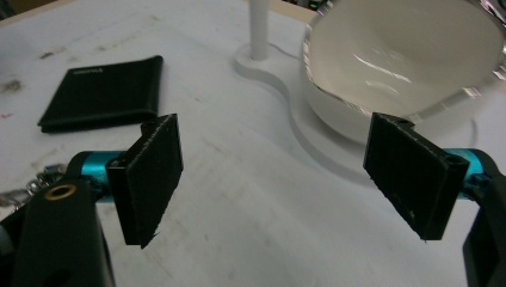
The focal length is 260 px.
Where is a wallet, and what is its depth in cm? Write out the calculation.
Pixel: (106, 96)
Opposite edges: (48, 104), (158, 87)
Apparent span = √((158 - 48)² + (104 - 87)²) = 111 px
True span ≈ 11.2 cm
Distance = focal length · true span / apparent span = 260 · 11.2 / 111 = 26.2 cm
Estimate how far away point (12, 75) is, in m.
0.325
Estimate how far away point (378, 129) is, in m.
0.100
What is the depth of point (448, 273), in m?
0.167
